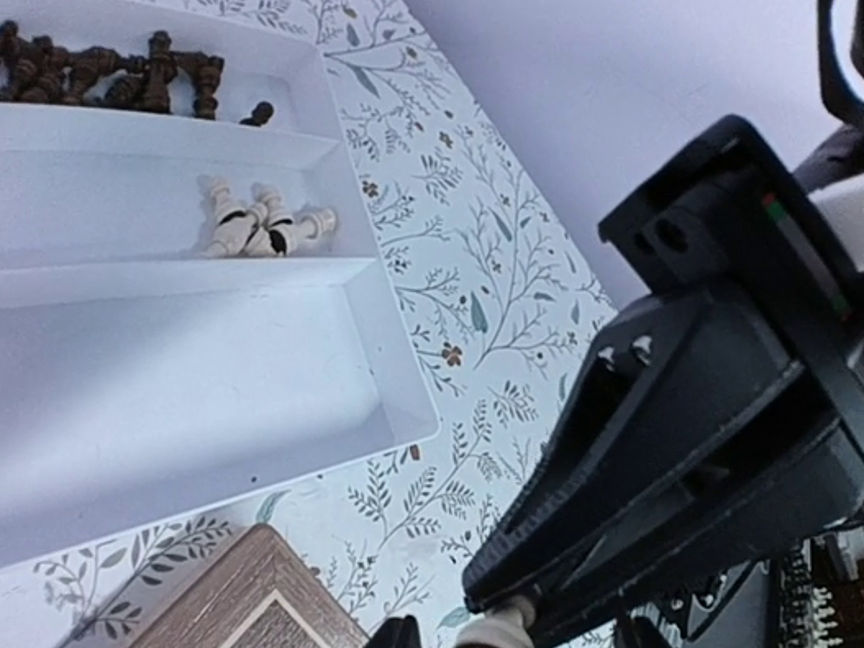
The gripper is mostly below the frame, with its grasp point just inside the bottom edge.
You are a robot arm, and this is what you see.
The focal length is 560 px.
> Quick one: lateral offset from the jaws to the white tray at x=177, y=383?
15.0 centimetres to the left
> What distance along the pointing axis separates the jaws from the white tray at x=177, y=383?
12.7 centimetres
